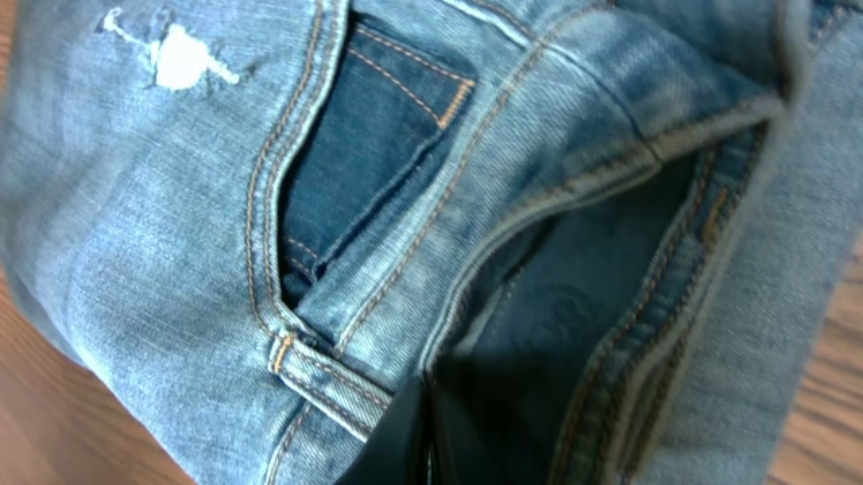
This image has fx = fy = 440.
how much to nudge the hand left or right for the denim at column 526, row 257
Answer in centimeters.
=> Right: 2.3 centimeters.
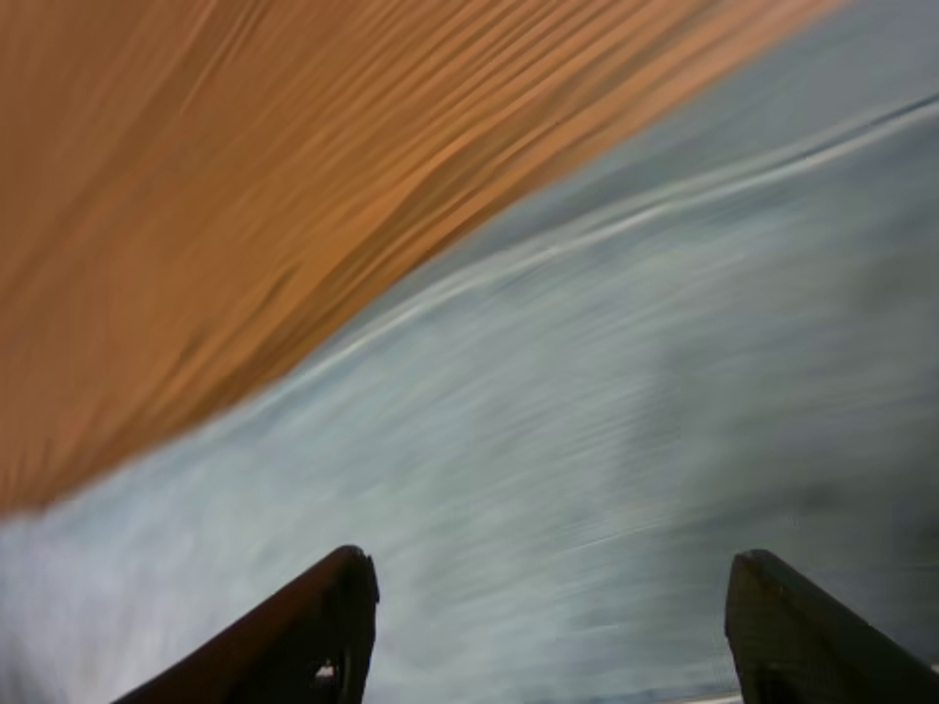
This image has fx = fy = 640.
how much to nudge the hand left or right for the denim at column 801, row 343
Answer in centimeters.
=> Right: 6.1 centimeters.
